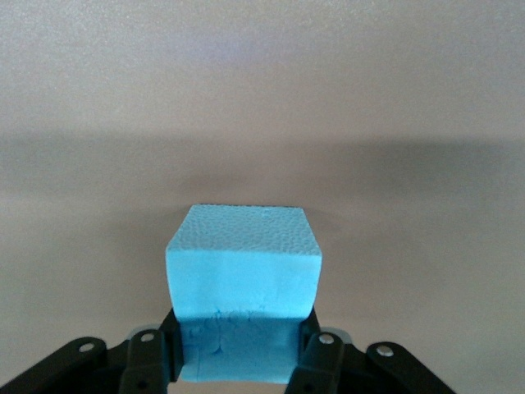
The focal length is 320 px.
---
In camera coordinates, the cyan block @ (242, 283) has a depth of 12.1 cm.
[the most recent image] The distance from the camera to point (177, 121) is 15.6 cm.
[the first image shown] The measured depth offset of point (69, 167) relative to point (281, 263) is 4.2 cm.
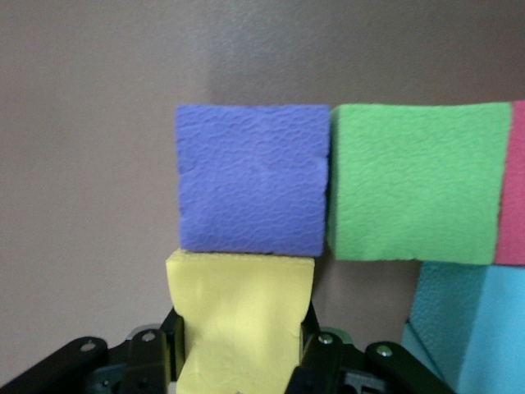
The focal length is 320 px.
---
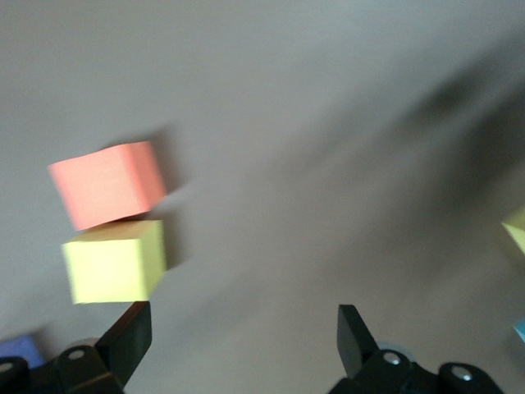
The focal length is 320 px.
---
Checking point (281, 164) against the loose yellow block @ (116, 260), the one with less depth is the loose yellow block @ (116, 260).
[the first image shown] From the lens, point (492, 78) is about 15.5 cm away.
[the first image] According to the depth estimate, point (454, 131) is 16.3 cm from the camera.
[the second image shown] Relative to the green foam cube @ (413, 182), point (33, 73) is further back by 6.5 cm.
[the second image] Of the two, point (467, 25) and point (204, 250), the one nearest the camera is point (204, 250).
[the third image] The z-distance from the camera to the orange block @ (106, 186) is 26.4 cm.
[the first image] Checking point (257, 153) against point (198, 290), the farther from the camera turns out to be point (257, 153).
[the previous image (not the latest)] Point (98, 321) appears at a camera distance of 20.8 cm.
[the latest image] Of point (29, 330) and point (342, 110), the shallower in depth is point (342, 110).
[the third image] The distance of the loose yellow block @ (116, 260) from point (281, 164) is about 17.8 cm.
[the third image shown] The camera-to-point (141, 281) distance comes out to 28.4 cm.
